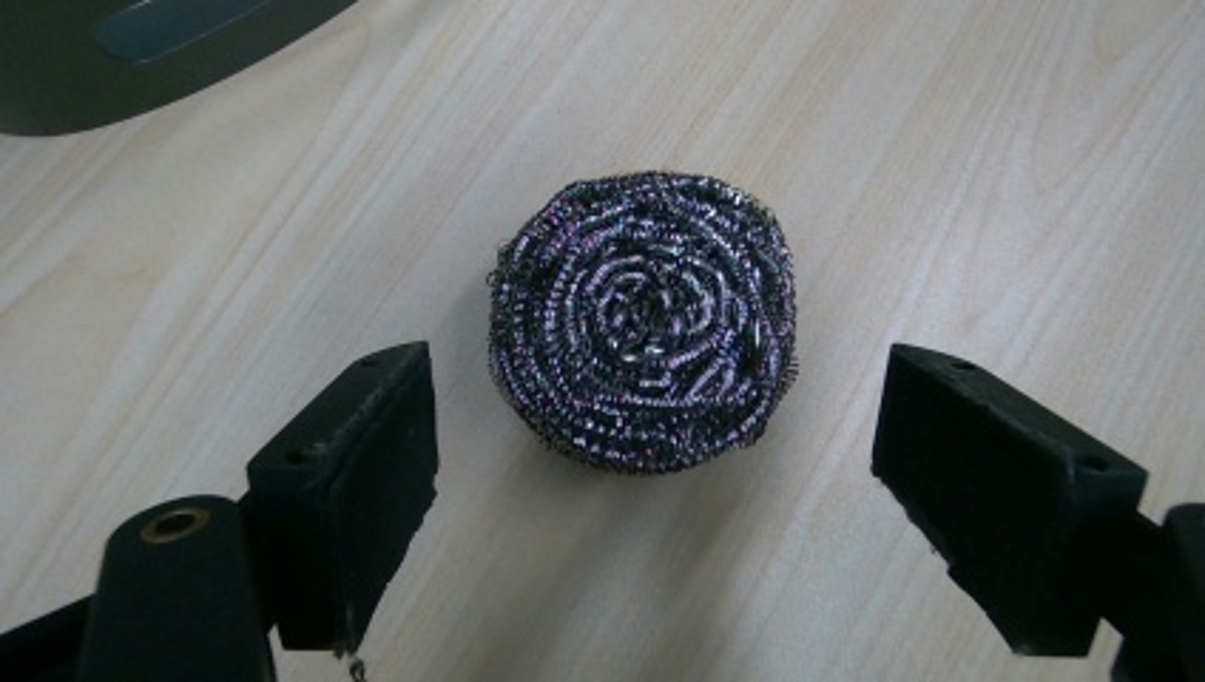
Q1. Is the round steel-wool scourer more than 3 centimeters in width? (yes/no)
A1. yes

